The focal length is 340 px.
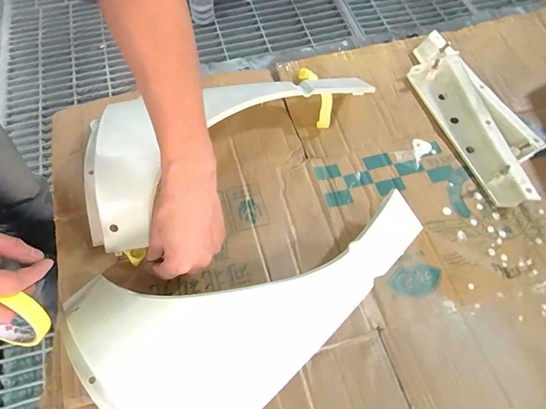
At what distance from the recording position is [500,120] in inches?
20.36

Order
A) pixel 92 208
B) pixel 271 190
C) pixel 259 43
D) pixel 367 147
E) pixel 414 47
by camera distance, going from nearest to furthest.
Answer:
pixel 92 208, pixel 271 190, pixel 367 147, pixel 414 47, pixel 259 43

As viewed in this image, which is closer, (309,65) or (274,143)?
(274,143)

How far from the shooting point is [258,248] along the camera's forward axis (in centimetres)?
42.0

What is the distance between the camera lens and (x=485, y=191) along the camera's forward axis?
1.606 feet

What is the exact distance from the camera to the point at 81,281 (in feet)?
1.278

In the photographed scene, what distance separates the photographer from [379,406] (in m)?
0.365

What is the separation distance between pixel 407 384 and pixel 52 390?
1.252 ft

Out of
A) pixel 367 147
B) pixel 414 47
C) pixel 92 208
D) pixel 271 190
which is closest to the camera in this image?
pixel 92 208

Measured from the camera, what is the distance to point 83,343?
31.3 cm

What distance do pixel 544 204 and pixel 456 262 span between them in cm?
16.1

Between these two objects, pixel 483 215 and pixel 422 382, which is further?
pixel 483 215

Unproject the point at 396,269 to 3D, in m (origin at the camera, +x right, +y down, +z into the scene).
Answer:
(0.150, 0.080, 0.434)

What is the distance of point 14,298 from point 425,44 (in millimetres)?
657

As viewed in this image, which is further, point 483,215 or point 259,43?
point 259,43

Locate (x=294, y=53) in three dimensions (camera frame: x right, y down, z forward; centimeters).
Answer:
(3.4, -25.5, 57.5)

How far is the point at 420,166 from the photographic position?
502mm

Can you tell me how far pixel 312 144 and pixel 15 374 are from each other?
1.037m

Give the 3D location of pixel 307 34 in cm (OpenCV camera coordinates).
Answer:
(15.0, -76.4, 154.3)

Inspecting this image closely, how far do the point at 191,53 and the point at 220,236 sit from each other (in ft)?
0.588

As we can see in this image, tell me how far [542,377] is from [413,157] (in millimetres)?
293

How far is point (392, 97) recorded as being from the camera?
0.553 metres

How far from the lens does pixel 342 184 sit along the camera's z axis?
480 millimetres
